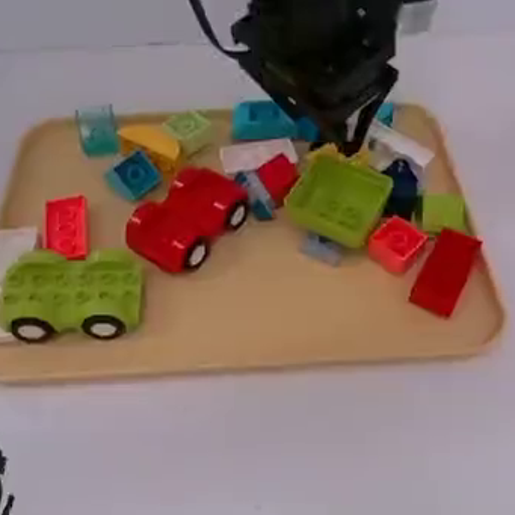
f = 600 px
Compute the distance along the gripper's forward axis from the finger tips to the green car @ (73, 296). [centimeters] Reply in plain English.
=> About 28.4 centimetres along the axis.
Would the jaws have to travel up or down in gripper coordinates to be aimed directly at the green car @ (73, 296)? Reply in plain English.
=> Go down.
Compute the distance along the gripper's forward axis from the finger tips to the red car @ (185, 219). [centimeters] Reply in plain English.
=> About 34.2 centimetres along the axis.
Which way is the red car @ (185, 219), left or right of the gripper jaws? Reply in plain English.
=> left
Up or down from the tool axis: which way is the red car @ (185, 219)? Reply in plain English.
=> It's down in the gripper's frame.
